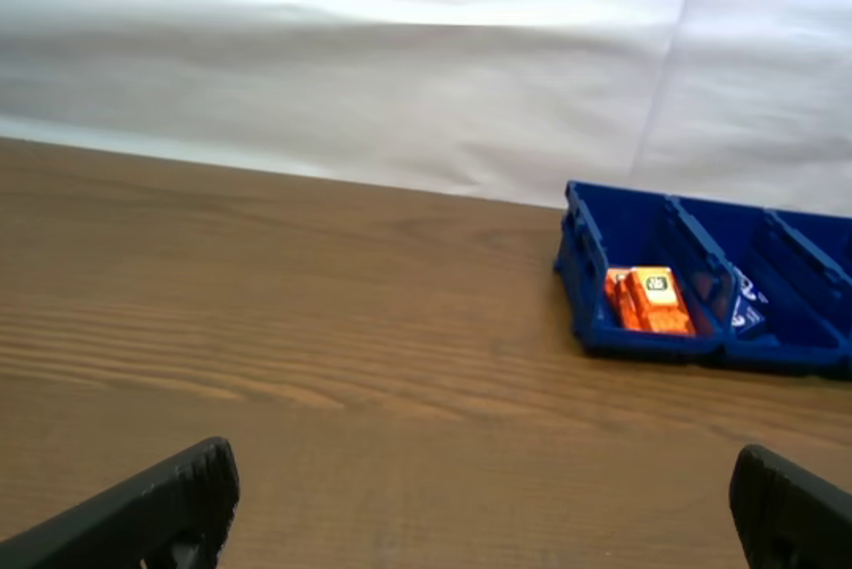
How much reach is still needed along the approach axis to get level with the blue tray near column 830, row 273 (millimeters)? 304 mm.
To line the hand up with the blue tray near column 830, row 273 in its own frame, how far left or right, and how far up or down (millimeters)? 257 mm right / 94 mm down.
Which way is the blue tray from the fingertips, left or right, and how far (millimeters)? 257 mm right.
